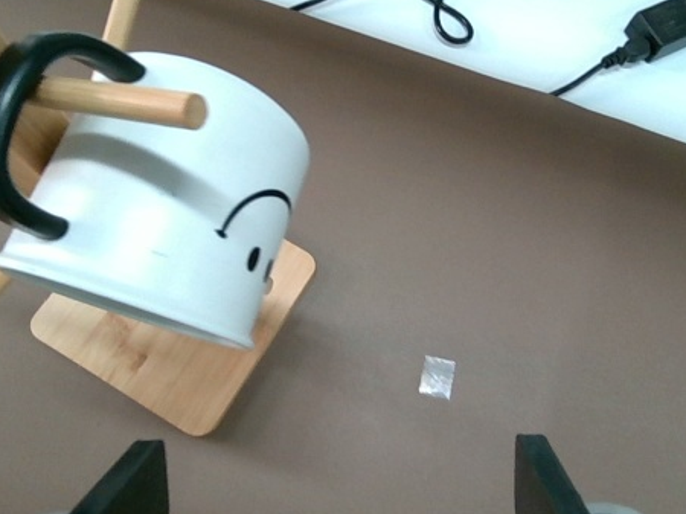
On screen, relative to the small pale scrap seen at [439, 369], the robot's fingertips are lower.
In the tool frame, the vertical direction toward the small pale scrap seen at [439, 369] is down.
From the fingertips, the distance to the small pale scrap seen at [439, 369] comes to 305 mm.
